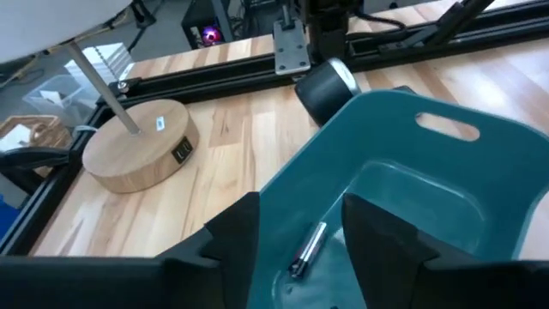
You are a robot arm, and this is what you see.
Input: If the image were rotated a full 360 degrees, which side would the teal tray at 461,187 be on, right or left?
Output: Right.
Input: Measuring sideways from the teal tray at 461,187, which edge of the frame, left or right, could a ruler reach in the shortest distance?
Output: Right.
